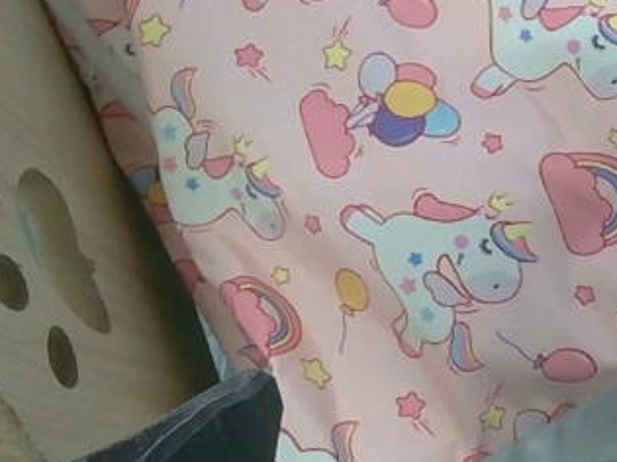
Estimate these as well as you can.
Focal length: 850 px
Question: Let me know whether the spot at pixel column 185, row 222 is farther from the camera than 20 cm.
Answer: Yep

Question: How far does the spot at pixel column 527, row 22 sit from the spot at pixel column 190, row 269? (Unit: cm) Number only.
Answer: 13.9

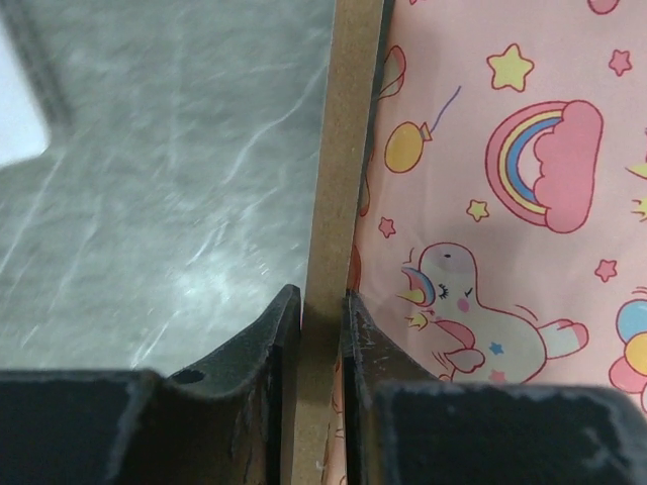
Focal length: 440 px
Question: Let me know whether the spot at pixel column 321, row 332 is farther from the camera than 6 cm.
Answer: Yep

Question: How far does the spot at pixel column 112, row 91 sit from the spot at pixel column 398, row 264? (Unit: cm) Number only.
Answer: 19.7

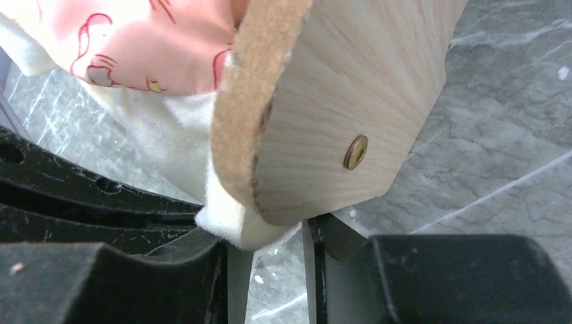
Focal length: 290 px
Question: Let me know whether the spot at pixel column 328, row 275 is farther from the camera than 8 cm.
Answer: Nope

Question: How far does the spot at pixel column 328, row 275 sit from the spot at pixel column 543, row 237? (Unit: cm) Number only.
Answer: 15.6

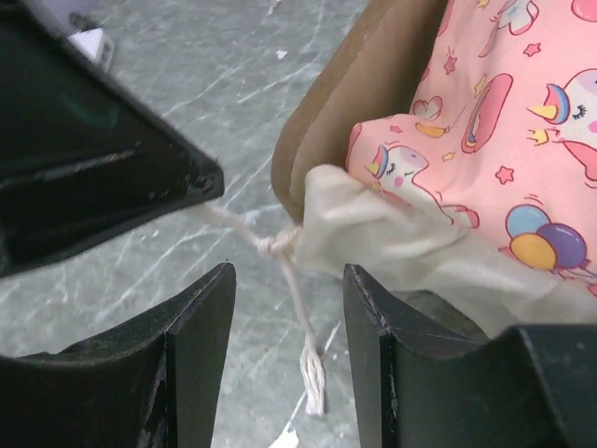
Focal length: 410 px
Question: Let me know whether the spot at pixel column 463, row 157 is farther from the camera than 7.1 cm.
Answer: Yep

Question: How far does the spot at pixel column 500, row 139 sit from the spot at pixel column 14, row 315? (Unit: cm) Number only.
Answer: 44.2

